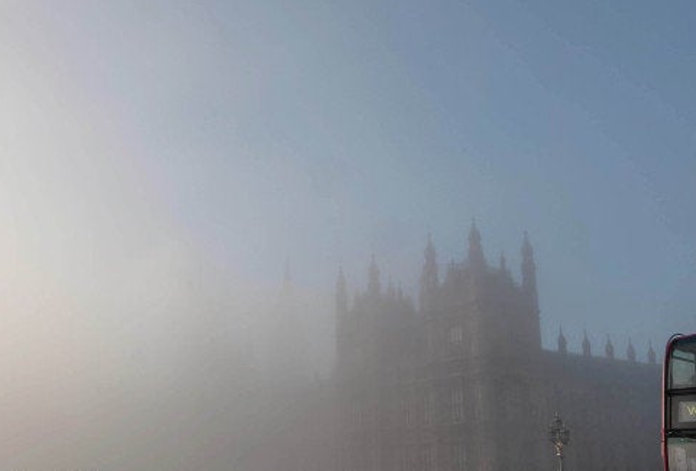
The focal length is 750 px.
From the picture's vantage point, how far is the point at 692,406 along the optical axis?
13.4 meters

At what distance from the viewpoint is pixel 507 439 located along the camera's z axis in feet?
262

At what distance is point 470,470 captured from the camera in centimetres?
7949

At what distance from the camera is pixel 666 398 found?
13807mm

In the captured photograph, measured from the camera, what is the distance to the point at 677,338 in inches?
559
